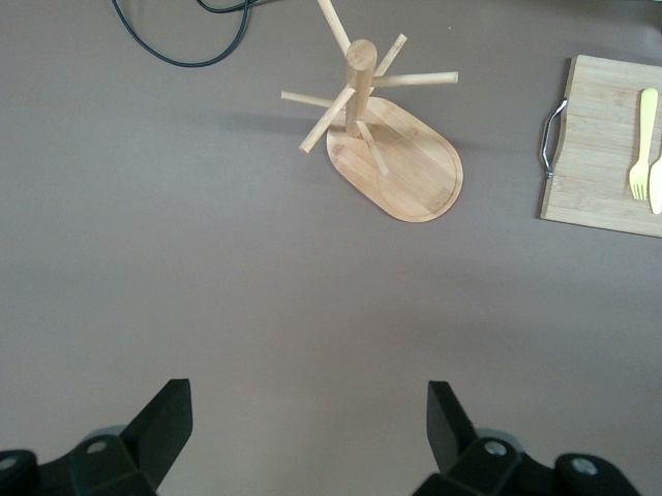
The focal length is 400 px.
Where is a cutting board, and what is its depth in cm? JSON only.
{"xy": [587, 193], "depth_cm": 59.1}
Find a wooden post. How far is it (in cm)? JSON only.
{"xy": [362, 52], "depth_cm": 31.4}
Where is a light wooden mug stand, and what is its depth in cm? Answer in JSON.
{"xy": [394, 159], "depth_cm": 59.9}
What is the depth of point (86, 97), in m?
0.605
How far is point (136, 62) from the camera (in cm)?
59.9
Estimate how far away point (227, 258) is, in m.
0.624
